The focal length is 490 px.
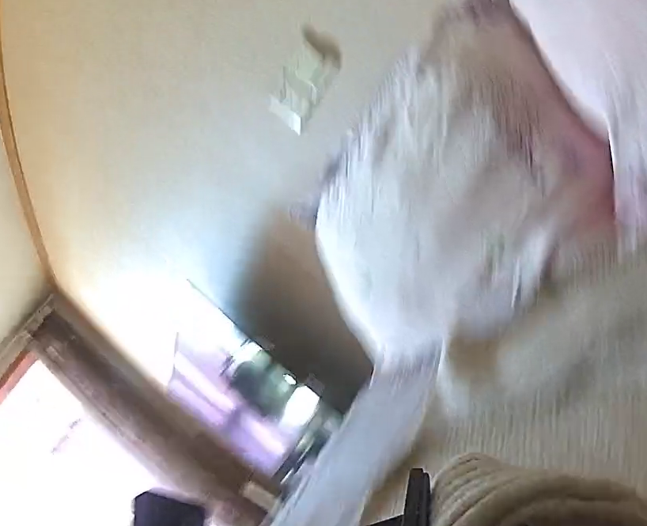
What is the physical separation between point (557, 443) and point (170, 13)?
1.043 metres

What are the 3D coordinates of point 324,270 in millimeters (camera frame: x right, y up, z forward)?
(3, -15, 1082)

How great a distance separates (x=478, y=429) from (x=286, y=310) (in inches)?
35.02

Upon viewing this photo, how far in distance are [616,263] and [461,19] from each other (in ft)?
1.056

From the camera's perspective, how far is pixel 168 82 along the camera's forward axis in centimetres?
104.1

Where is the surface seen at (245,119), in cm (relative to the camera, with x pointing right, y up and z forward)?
(-16.7, 29.1, 95.7)

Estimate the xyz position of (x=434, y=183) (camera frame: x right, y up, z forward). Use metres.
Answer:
(0.126, 0.096, 0.560)

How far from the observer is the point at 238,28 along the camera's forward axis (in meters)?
0.832

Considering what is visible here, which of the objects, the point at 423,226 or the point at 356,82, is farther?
the point at 356,82

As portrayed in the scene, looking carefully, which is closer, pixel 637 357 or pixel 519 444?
pixel 637 357

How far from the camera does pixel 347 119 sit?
0.803 m

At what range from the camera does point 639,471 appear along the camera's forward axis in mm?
204

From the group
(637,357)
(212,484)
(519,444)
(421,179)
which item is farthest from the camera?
(212,484)

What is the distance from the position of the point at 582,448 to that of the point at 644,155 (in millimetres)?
277

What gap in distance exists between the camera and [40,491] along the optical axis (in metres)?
2.699

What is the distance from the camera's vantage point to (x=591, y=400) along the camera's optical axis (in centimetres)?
30.0

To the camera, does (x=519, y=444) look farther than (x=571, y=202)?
No

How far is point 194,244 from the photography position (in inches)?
53.94

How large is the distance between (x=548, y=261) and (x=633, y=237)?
0.324 feet

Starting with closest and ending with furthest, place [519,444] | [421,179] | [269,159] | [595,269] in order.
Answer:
[519,444]
[595,269]
[421,179]
[269,159]

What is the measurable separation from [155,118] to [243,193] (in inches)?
13.06

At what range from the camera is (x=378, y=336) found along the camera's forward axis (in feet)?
2.510

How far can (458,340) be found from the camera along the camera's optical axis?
0.617 m
